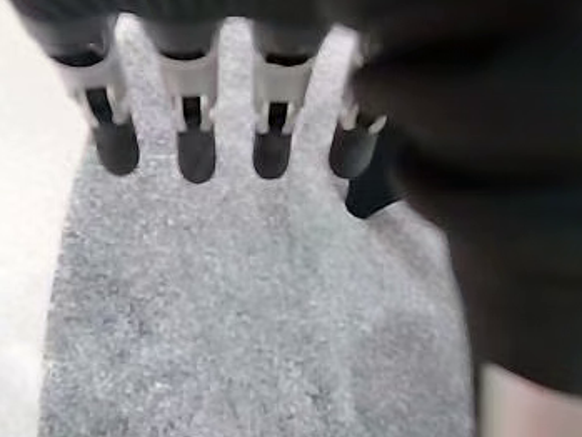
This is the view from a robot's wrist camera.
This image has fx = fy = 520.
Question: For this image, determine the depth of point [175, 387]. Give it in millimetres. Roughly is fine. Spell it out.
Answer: five hundred ninety-two millimetres

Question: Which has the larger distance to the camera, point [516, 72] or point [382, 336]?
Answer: point [382, 336]

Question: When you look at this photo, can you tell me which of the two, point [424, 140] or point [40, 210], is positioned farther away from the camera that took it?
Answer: point [40, 210]

